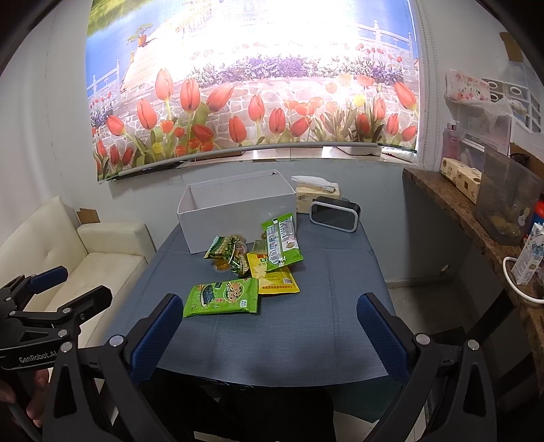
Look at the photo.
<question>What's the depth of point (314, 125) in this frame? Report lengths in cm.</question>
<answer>Maybe 66.3 cm.</answer>
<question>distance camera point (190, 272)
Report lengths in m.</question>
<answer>Its depth is about 0.462 m.</answer>
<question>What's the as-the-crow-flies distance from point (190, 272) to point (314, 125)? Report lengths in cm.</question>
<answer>About 62.4 cm, straight-line.</answer>
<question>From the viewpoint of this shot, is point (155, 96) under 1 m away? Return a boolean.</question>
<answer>true</answer>
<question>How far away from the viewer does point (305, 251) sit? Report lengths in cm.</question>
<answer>Close to 49.5 cm.</answer>
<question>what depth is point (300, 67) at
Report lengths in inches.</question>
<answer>The depth is 20.8 in.</answer>
